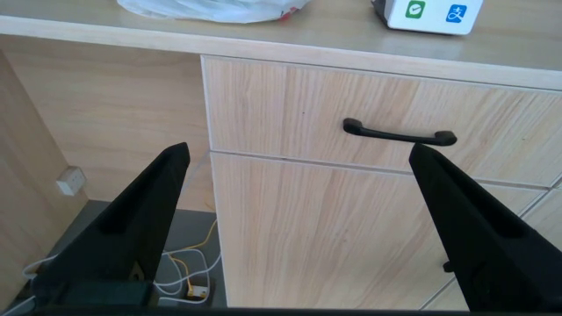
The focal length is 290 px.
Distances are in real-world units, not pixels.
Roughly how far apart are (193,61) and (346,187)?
60.6 cm

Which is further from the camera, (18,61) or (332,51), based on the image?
(18,61)

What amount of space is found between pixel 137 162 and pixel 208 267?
45.8cm

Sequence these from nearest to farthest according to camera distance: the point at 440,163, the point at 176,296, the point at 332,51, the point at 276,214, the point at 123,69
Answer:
the point at 440,163, the point at 332,51, the point at 276,214, the point at 123,69, the point at 176,296

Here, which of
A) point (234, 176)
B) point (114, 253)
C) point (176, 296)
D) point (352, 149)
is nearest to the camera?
point (114, 253)

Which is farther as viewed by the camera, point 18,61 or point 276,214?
point 18,61

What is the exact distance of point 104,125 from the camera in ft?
3.142

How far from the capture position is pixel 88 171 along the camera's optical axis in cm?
112.1

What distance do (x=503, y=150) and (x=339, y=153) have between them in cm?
18.3

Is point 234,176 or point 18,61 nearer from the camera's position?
point 234,176

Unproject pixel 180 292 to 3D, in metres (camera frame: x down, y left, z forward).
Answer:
(0.432, 0.337, 1.004)

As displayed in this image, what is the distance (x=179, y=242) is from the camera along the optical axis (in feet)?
3.662

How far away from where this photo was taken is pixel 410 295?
58.2 cm

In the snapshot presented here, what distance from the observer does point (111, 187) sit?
3.844 feet

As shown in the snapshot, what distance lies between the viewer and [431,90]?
0.940 feet

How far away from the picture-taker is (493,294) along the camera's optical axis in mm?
78

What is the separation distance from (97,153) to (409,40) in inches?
42.87

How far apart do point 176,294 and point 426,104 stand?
39.22 inches

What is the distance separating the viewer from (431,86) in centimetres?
28.4

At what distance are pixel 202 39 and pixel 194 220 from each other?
3.295ft

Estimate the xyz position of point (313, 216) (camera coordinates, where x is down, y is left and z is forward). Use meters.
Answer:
(0.075, -0.052, 0.438)

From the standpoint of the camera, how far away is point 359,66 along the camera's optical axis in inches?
10.75

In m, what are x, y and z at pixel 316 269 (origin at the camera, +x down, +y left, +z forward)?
(0.194, -0.070, 0.549)
